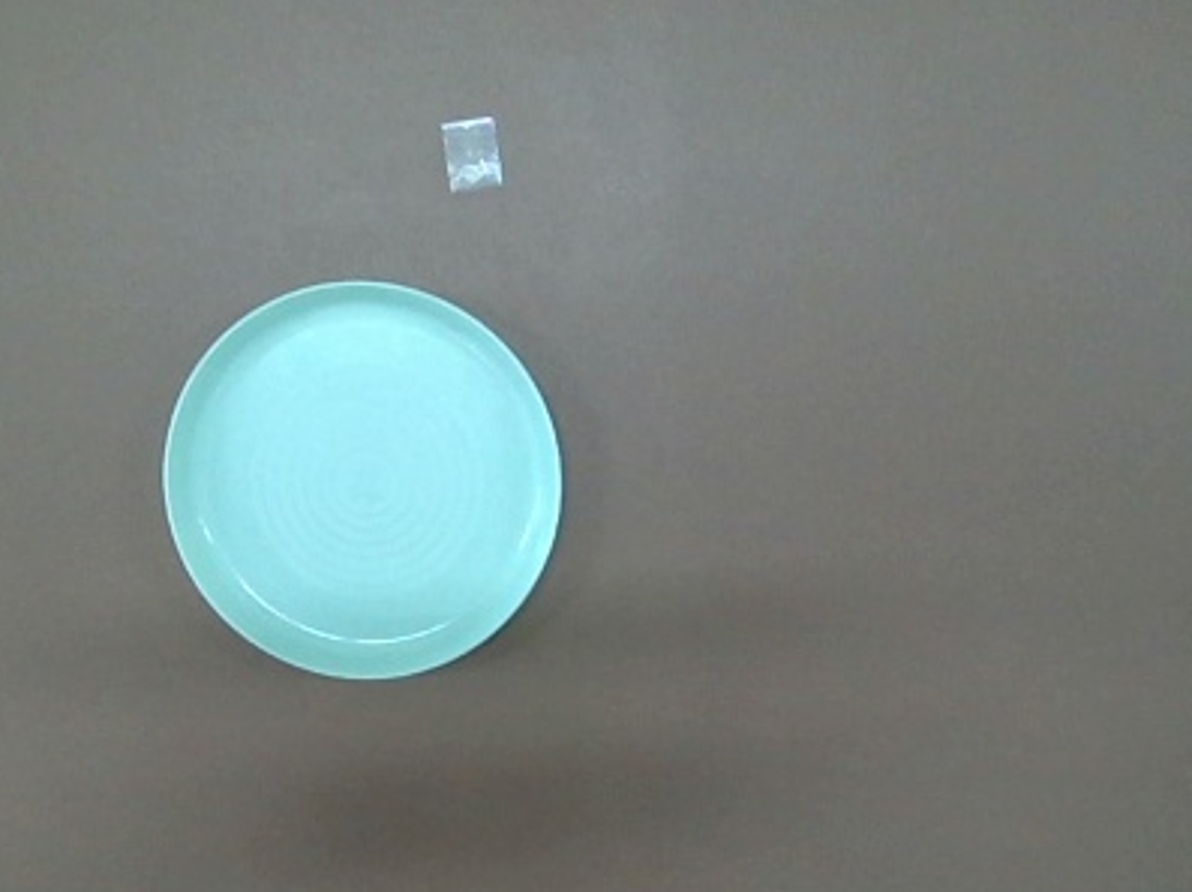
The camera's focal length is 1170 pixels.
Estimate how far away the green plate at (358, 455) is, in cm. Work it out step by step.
Real size ≈ 18.4 cm
Opposite edges: (163, 480), (559, 480)
Size in the image = 559 − 163 = 396 px
Distance = focal length × real size ÷ size in the image = 1170 × 18.4 ÷ 396 = 54.4 cm
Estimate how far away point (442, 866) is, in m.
0.595
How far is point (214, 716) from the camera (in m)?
0.578
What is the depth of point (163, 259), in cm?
53.0
